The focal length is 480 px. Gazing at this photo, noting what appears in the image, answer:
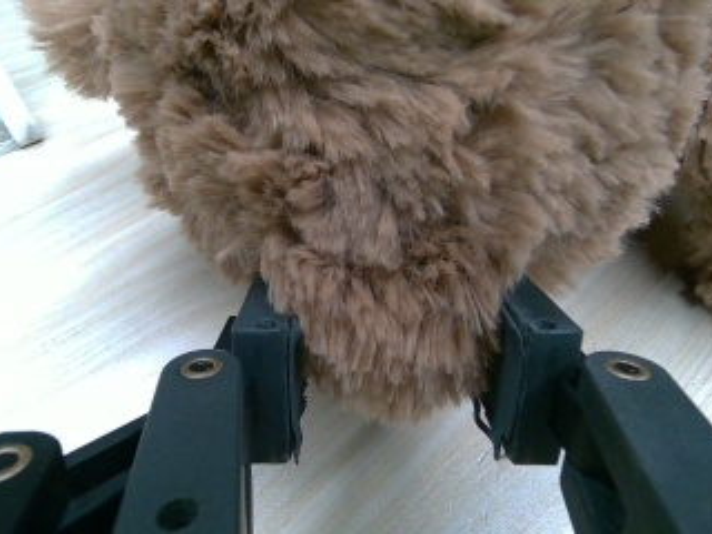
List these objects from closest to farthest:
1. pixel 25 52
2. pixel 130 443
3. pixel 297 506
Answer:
1. pixel 130 443
2. pixel 297 506
3. pixel 25 52

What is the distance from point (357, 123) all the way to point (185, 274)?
0.101m

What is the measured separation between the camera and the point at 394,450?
12.6 centimetres

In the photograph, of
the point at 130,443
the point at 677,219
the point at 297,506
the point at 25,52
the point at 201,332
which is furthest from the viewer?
the point at 25,52

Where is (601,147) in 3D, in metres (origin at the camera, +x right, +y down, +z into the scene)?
(0.043, -0.021, 0.085)

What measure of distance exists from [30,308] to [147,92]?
101mm

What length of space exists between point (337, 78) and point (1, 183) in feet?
0.567

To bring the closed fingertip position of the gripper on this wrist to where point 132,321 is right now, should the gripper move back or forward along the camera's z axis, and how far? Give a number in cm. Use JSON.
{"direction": "forward", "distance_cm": 3.3}

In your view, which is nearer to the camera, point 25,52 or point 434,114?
point 434,114

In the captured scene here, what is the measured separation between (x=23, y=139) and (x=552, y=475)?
229 millimetres

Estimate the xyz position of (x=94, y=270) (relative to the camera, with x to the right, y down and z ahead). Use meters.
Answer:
(-0.088, 0.001, 0.159)

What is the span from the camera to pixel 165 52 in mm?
81

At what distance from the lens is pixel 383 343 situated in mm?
83

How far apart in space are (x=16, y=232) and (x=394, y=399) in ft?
0.512

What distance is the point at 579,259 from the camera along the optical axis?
9.8 cm

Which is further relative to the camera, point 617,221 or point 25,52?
point 25,52

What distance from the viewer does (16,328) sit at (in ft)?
0.470

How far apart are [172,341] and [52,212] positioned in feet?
0.258

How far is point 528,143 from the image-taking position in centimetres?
8.2

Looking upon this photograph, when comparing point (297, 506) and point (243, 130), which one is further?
point (297, 506)

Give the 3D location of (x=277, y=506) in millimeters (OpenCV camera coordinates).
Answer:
(-19, 58, 116)

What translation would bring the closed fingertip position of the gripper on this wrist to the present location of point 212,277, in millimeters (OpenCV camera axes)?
(-54, -4, 45)

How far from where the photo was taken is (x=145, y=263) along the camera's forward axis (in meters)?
0.162

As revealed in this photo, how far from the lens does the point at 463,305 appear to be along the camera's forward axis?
0.277ft

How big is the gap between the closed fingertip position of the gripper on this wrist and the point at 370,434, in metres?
0.040

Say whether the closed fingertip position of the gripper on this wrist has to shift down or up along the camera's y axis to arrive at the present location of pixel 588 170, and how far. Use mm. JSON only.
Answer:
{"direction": "up", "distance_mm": 25}

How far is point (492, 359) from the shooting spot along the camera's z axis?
0.088 m
